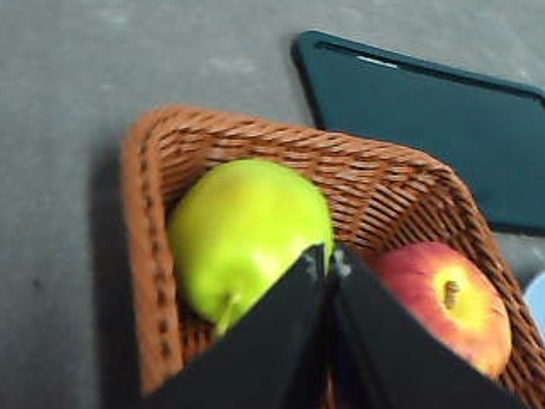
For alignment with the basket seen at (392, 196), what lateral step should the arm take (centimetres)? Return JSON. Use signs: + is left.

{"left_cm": -3.5}

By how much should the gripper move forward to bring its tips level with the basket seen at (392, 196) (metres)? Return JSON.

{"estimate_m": 0.267}

